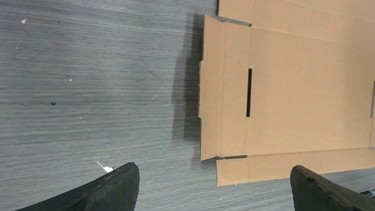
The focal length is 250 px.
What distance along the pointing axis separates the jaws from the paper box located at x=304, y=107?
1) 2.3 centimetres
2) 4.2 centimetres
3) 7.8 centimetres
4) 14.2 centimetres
4)
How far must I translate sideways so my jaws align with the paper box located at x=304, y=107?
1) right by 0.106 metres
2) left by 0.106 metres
1)
